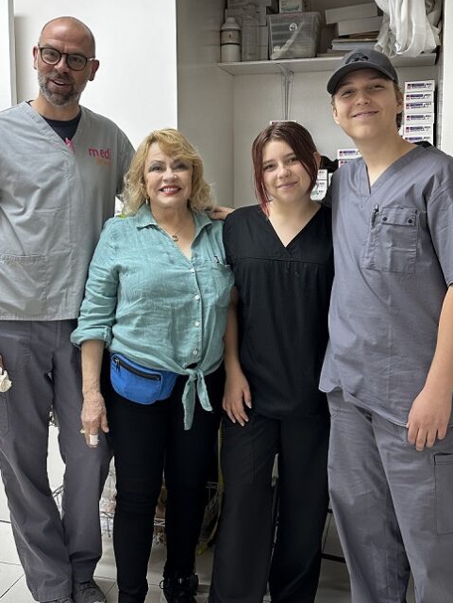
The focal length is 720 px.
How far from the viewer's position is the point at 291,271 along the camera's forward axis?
189cm

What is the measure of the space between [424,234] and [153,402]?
2.73 feet

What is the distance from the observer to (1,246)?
6.86 feet

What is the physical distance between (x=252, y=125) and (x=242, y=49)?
1.29ft

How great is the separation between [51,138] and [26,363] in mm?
665

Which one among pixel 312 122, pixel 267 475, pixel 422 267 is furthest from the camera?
pixel 312 122

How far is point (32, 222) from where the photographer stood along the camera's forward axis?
207 centimetres

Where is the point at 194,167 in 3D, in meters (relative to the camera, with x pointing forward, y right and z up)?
(2.01, -0.09, 0.38)

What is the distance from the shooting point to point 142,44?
261 centimetres

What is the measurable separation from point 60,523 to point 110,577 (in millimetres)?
344

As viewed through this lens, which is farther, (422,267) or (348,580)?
(348,580)

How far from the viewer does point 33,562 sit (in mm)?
2244

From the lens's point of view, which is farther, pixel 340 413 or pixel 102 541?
pixel 102 541

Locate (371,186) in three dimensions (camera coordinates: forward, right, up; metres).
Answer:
(1.75, 0.35, 0.28)

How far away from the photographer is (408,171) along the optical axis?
5.52 ft

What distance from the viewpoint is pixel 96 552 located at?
234 cm

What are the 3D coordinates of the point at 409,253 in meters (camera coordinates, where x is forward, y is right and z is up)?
(1.66, 0.42, 0.11)

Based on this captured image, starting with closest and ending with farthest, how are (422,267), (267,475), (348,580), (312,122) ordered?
(422,267) → (267,475) → (348,580) → (312,122)

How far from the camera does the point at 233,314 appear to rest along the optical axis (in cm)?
202

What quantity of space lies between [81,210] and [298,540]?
113 centimetres

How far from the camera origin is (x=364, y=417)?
1.82 meters

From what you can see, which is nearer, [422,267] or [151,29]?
[422,267]

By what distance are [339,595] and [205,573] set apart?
1.51ft
